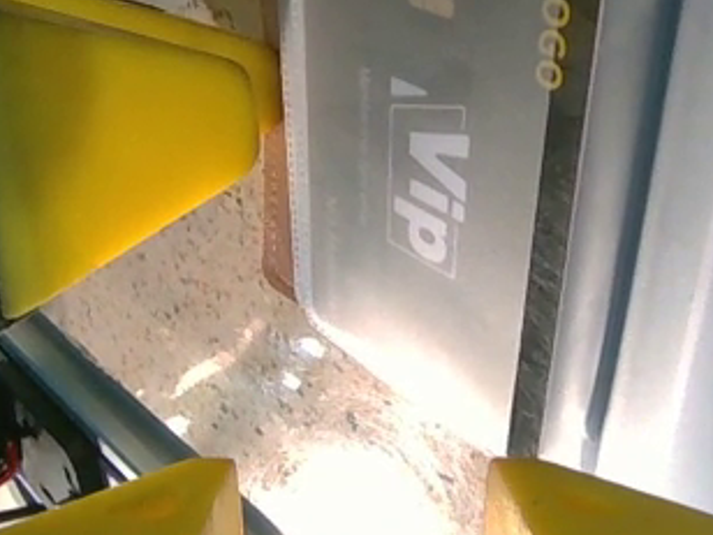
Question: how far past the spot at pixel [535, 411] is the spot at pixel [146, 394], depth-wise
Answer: approx. 16.2 cm

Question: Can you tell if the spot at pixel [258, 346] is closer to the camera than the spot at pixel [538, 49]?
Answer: no

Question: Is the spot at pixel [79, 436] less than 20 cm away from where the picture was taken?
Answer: no

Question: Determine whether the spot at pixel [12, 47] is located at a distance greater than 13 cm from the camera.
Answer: no

